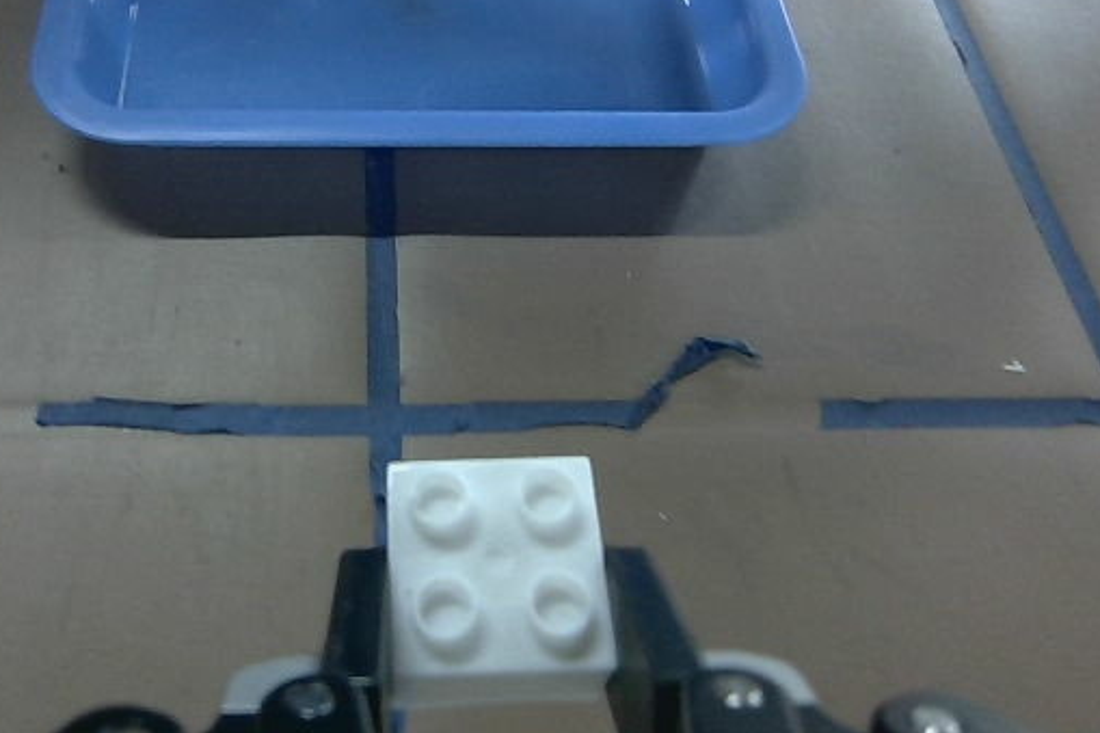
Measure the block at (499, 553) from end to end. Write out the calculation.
Physical span ≈ 3.4 cm
Edges: (497, 459), (504, 701)
Span in pixels = √((504 − 497)² + (701 − 459)²) = 242 px
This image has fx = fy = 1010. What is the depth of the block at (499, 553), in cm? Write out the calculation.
Depth = focal length × physical span / span in pixels = 1010 × 3.4 / 242 = 14.2 cm
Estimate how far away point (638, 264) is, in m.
0.335
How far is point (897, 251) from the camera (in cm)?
34.4
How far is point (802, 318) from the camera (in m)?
0.327
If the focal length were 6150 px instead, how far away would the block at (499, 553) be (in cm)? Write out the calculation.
Depth = focal length × physical span / span in pixels = 6150 × 3.4 / 242 = 86.4 cm
